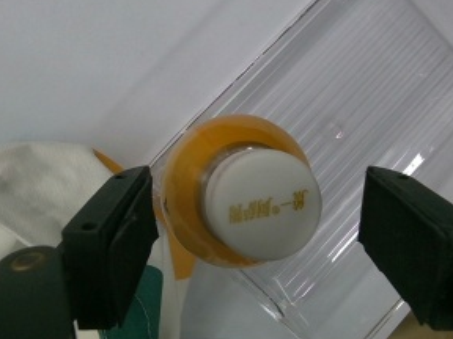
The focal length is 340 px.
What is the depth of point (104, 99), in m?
0.245
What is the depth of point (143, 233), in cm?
9.1
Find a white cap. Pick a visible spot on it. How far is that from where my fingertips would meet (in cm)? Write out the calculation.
Where the fingertips would meet: at (252, 190), depth ≈ 11.4 cm
White cap: at (261, 203), depth ≈ 8.7 cm
Ahead = object depth − fingertip depth = 8.7 − 11.4 = -2.7 cm
Right of the fingertips ≈ 0.0 cm
Down from the fingertips ≈ 0.1 cm
Total distance = √(ahead² + right² + down²) = √((-2.7)² + 0.0² + 0.1²) = 2.7 cm
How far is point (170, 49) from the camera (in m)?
0.251
